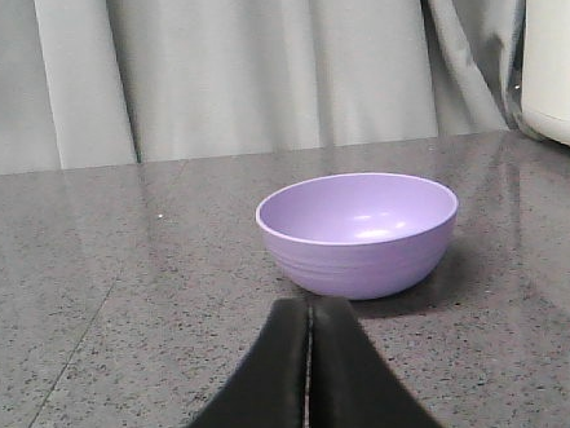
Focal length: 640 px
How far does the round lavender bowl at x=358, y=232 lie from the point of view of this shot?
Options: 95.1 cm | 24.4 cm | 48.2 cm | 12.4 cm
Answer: 48.2 cm
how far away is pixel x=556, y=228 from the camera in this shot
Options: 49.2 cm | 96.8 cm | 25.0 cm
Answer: 49.2 cm
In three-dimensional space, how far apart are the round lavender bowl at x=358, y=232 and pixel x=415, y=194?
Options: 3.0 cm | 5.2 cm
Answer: 5.2 cm
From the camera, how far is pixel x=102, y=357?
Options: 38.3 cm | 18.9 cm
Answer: 38.3 cm
